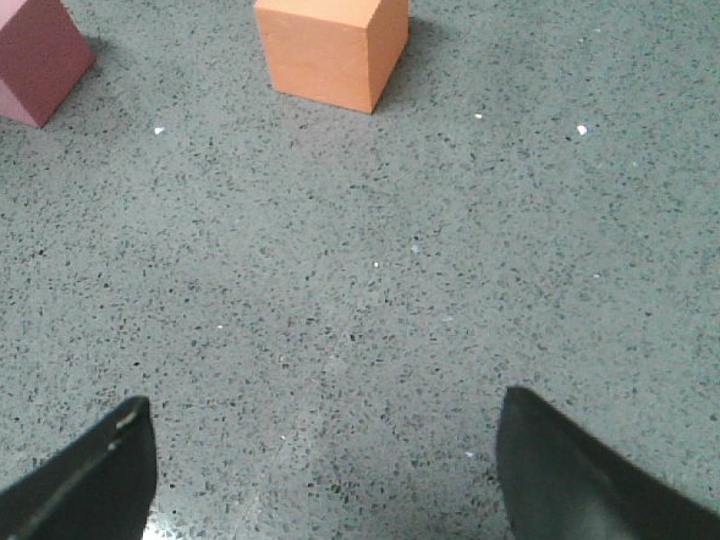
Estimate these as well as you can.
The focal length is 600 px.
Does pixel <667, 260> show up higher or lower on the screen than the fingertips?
In the photo, pixel <667, 260> appears higher than the fingertips.
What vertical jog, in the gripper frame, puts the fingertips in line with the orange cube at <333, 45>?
The gripper should go 2.8 in up.
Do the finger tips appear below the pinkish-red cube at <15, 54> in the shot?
Yes.
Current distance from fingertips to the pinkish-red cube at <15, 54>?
Around 12.2 in, I'd say.
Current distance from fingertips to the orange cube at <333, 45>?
Around 9.4 in, I'd say.
